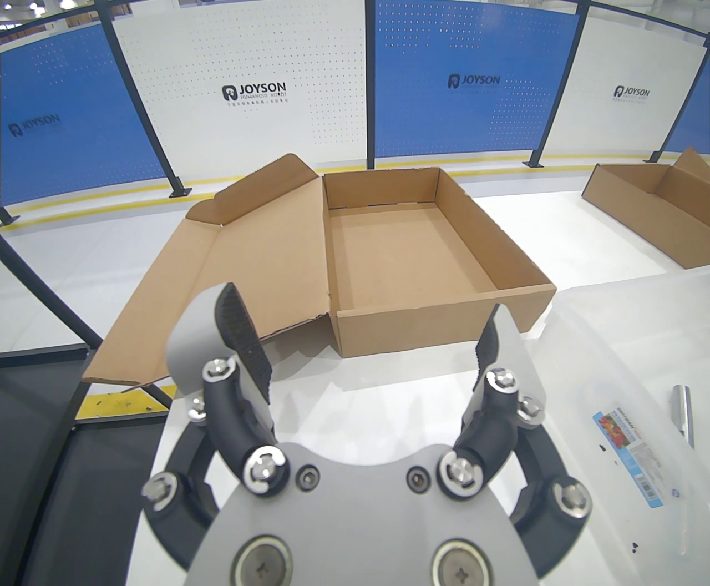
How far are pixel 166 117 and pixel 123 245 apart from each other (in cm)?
73.4

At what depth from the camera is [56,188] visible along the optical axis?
4.694 ft

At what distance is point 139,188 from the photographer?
5.114ft

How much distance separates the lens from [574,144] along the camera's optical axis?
2.198 m

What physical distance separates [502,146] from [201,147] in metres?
2.142

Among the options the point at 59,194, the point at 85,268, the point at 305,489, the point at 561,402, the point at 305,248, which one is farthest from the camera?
the point at 59,194

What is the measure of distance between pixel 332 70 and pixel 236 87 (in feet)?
1.754

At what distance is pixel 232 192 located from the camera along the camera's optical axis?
1.430ft

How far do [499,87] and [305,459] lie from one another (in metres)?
2.337

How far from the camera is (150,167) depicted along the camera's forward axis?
150.3 cm

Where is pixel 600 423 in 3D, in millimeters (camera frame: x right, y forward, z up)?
(179, 171, -92)

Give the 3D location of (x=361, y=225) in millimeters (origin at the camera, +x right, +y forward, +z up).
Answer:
(28, 451, 113)

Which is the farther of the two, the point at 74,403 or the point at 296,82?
the point at 296,82

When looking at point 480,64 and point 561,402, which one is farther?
point 480,64

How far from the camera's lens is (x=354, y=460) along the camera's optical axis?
0.206 metres

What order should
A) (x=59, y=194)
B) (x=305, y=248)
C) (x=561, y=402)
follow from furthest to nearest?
1. (x=59, y=194)
2. (x=305, y=248)
3. (x=561, y=402)

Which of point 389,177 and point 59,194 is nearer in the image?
point 389,177

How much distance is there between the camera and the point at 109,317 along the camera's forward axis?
3.384 ft

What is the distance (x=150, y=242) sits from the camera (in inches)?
54.57

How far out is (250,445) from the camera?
2.66 inches

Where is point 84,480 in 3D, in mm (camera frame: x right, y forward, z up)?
(-640, 587, -464)

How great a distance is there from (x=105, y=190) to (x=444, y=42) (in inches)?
85.33

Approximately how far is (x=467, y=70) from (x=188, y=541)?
86.05 inches
